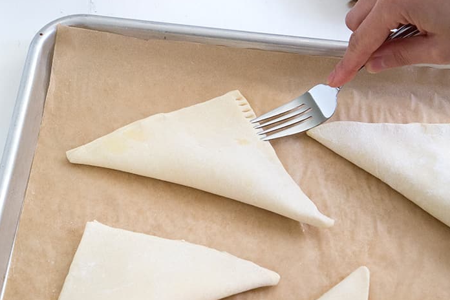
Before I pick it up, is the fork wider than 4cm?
No

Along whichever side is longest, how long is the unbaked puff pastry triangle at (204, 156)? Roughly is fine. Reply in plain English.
That's around 16cm.

